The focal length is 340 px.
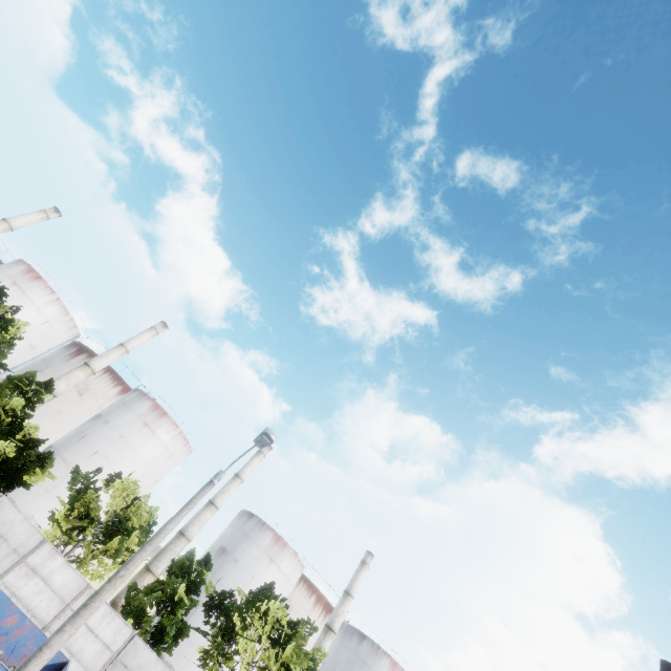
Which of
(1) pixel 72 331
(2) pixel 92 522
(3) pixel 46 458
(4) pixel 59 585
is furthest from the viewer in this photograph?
(1) pixel 72 331

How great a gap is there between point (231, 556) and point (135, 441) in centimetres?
1995

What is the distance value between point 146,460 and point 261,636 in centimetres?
3136

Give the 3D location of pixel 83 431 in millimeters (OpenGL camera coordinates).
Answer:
(-32270, -12277, -42938)

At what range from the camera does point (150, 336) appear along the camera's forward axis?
4969 centimetres

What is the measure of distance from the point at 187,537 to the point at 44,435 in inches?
1854

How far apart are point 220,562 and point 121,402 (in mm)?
25651

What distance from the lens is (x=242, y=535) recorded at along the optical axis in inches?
1863

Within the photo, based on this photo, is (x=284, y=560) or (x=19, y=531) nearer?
(x=19, y=531)

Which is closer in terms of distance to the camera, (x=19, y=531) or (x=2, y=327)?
(x=19, y=531)

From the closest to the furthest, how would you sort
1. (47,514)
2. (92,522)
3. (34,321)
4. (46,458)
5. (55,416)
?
(92,522)
(46,458)
(47,514)
(34,321)
(55,416)

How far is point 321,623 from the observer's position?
78.6m

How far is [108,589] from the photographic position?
875cm

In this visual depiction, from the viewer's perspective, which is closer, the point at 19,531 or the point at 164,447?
the point at 19,531

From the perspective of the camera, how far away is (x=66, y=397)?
72.4 meters

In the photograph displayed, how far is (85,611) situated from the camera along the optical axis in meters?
8.38

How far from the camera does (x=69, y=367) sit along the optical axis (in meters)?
76.8

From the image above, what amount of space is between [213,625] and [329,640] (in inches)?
1376

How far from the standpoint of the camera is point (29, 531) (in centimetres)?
1531

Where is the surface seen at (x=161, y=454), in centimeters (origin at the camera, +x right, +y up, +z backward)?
(-2350, -1612, -4544)

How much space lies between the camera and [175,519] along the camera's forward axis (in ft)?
33.1

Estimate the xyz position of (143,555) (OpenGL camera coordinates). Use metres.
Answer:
(-5.38, -6.14, -9.38)

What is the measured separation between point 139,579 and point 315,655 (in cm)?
2757
